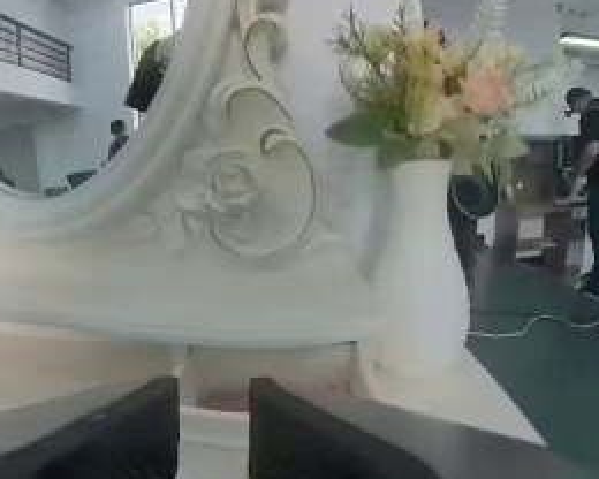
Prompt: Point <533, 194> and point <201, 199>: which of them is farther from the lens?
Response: point <533, 194>

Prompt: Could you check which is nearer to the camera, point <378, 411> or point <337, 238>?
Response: point <378, 411>

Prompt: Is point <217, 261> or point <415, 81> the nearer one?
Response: point <415, 81>

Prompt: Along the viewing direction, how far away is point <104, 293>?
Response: 32 centimeters

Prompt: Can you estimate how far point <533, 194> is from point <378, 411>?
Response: 403 centimeters

